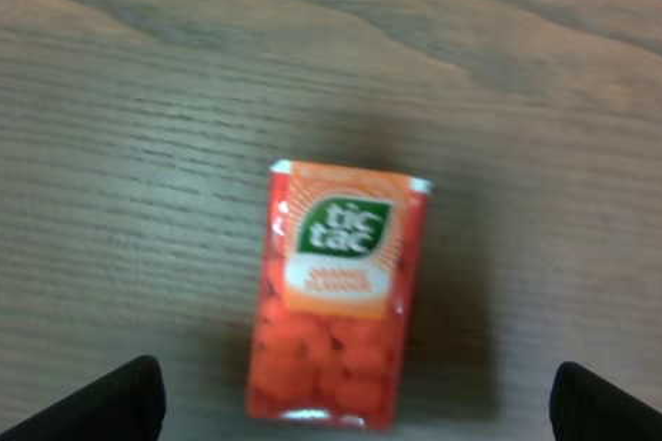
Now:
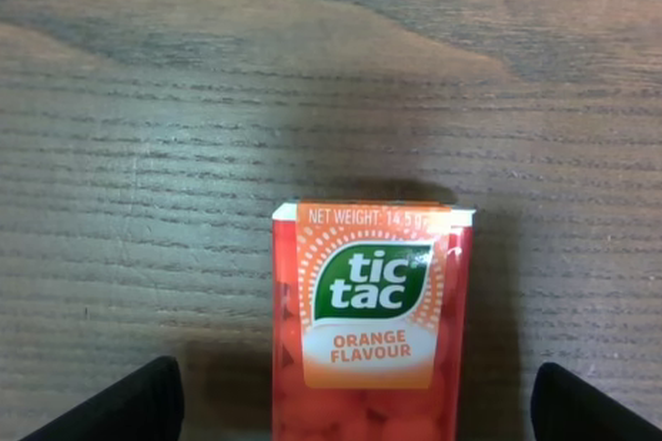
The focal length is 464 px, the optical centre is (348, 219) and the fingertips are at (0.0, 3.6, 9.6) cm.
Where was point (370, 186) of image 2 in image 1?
[352, 159]
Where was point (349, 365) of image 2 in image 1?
[320, 293]
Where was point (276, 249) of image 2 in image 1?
[271, 194]
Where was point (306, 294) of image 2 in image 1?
[291, 232]
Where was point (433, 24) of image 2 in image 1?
[414, 37]
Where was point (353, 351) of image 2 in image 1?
[323, 282]
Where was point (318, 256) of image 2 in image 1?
[304, 203]
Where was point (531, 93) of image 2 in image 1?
[487, 99]
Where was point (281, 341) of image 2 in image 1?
[268, 271]
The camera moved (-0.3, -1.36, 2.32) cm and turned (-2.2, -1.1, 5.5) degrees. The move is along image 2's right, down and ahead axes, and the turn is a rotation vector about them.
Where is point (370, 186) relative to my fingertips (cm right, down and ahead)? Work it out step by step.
Same point in image 1: (352, 159)
Lens distortion: small
With the camera's turn undone = (352, 159) rotated by (2.2, 1.1, -5.5) degrees = (354, 140)
Disparity in y = 140 - 186 = -46 px
Pixels from centre = 140 - 219 = -79 px
Depth = (focal length · move down - pixels from centre · move ahead) / disparity = (464 · (-1.36) - (-79) · 2.32) / (-46) = (-631.04 - (-183.28)) / (-46) = -447.76 / (-46) = 9.7 cm
Right of the camera = (x - centre x) · depth / focal length = (370 - 348) · 9.7 / 464 = 0.5 cm
Down from the camera = (y - centre y) · depth / focal length = (186 - 219) · 9.7 / 464 = -0.7 cm
From the fingertips = (right, down, depth) - fingertips = (0.5, -0.7, 9.7) - (0.0, 3.6, 9.6) = (0.5, -4.3, 0.1) cm
Would the fingertips close on that exact spot? no
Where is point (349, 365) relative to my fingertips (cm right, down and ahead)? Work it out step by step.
Same point in image 1: (320, 293)
Lens distortion: small
With the camera's turn undone = (320, 293) rotated by (2.2, 1.1, -5.5) degrees = (335, 277)
Disparity in y = 277 - 365 = -88 px
Pixels from centre = 277 - 219 = 58 px
Depth = (focal length · move down - pixels from centre · move ahead) / disparity = (464 · (-1.36) - 58 · 2.32) / (-88) = (-631.04 - 134.56) / (-88) = -765.6 / (-88) = 8.7 cm
Right of the camera = (x - centre x) · depth / focal length = (349 - 348) · 8.7 / 464 = 0.0 cm
Down from the camera = (y - centre y) · depth / focal length = (365 - 219) · 8.7 / 464 = 2.7 cm
From the fingertips = (right, down, depth) - fingertips = (0.0, 2.7, 8.7) - (0.0, 3.6, 9.6) = (0.0, -0.9, -0.9) cm
Would the fingertips close on that exact spot? maybe
